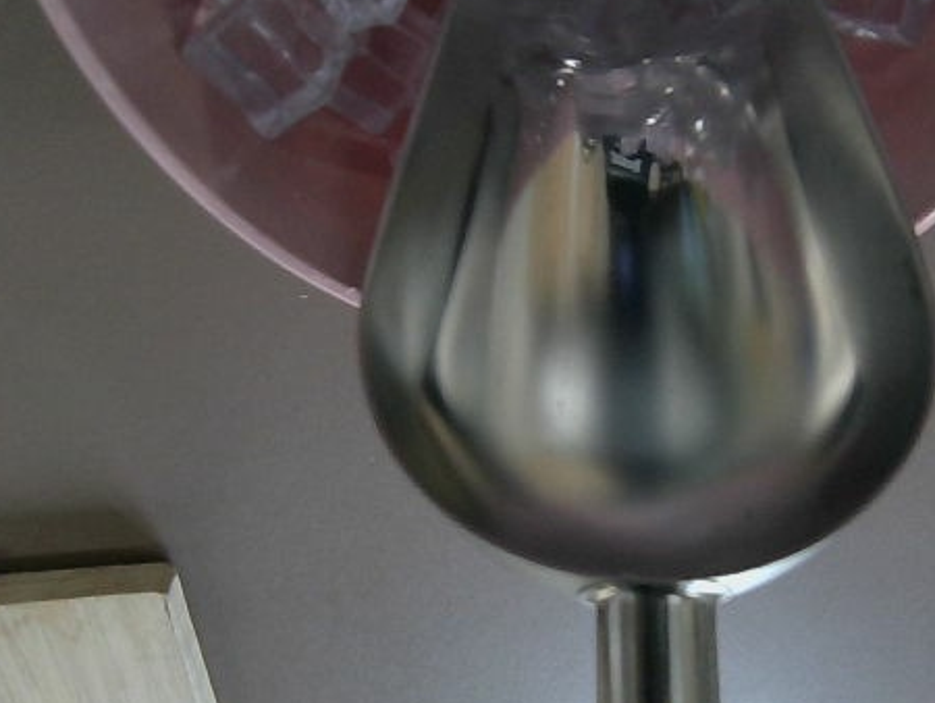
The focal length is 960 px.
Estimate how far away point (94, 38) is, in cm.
15.8
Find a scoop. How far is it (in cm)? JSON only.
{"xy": [649, 319], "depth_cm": 12.8}
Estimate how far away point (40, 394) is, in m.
0.29
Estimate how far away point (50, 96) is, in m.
0.25
